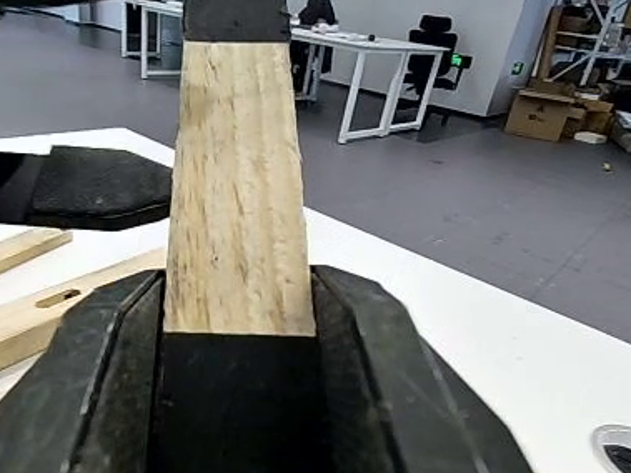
Query: Which has the larger depth value, the point at x=19, y=204 or the point at x=195, y=44?
Result: Farther: the point at x=19, y=204
Query: how far is it the point at x=575, y=358 to the point at x=205, y=72
Result: It's about 382 millimeters.
Query: Which is nearer to the camera, would you say: the point at x=30, y=318 or the point at x=225, y=42?
Result: The point at x=225, y=42 is closer to the camera.
Query: How far off is the point at x=19, y=204 from the point at x=195, y=44?
Result: Approximately 72 millimeters.
Query: Distance of the point at x=205, y=72 from the lens?
Result: Roughly 115 millimeters.
Query: From this vantage point, how far off is the point at x=418, y=365?
Result: Estimated at 65 millimeters.
Query: Distance of the point at x=418, y=365 relative to the point at x=225, y=42?
Result: It comes to 90 millimeters.
Query: How much distance separates the camera from the point at x=575, y=358?
Result: It's 404 millimeters away.
